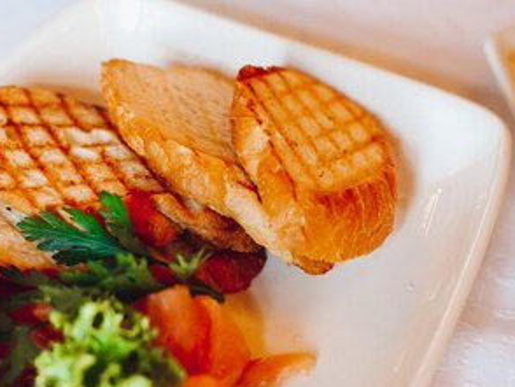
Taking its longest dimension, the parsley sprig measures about 7.2 cm.
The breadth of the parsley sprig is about 3.6 cm.
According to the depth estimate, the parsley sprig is 53.6 cm from the camera.
